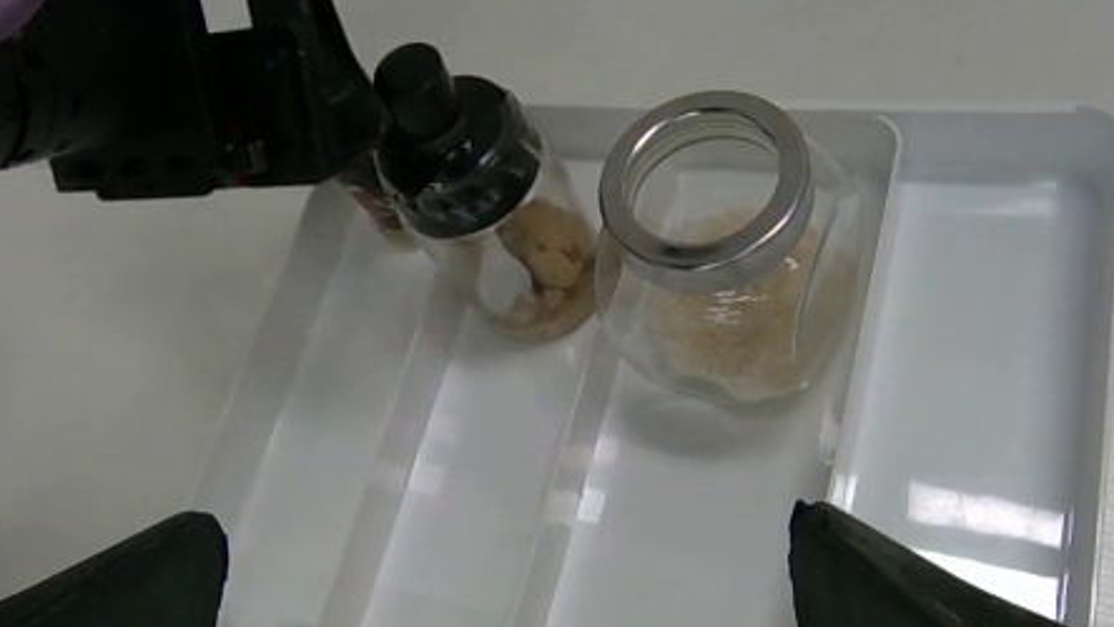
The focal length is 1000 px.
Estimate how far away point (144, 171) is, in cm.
32.3
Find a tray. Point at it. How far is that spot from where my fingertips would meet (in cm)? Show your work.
Where the fingertips would meet: at (504, 529), depth ≈ 14.9 cm
Tray: at (503, 537), depth ≈ 40.9 cm
Forward = object depth - fingertip depth = 40.9 - 14.9 = 26.0 cm
Right of the fingertips ≈ -1.0 cm
Down from the fingertips ≈ 3.7 cm
Distance = √(forward² + right² + down²) = √(26.0² + (-1.0)² + 3.7²) = 26.3 cm
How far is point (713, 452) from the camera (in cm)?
39.3
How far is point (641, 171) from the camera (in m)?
0.332
